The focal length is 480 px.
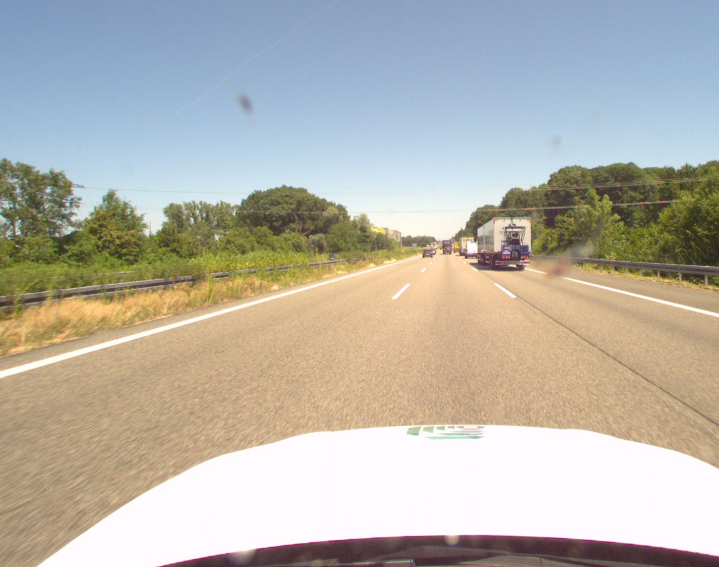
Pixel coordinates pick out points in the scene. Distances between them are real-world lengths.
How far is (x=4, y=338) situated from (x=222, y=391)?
5.00m

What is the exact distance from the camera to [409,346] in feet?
24.7

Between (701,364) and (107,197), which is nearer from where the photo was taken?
(701,364)

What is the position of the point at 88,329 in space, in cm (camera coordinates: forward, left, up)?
(1024, 498, -81)

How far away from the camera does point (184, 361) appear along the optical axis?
7.34 meters

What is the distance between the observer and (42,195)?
134 feet

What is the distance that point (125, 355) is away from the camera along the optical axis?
782cm

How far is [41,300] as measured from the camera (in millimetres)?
10959

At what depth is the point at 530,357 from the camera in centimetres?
637

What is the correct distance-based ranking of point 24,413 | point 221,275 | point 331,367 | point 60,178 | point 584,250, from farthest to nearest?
point 60,178, point 584,250, point 221,275, point 331,367, point 24,413

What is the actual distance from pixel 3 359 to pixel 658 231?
32.7m

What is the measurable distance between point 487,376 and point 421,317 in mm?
5162

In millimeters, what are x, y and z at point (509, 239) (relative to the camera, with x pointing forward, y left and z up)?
(30449, -9990, 2833)

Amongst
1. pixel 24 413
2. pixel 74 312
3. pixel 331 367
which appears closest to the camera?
pixel 24 413

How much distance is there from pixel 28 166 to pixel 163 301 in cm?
3548

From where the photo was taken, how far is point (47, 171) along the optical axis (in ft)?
134

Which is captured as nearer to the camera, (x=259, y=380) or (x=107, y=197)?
(x=259, y=380)

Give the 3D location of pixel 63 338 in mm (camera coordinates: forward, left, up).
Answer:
(9965, 5252, -936)

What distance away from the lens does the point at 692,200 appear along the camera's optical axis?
68.7 ft

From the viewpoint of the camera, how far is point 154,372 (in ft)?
22.1

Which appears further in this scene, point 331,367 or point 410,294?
point 410,294

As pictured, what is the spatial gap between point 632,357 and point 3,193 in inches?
1751

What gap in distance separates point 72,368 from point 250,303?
7651 millimetres
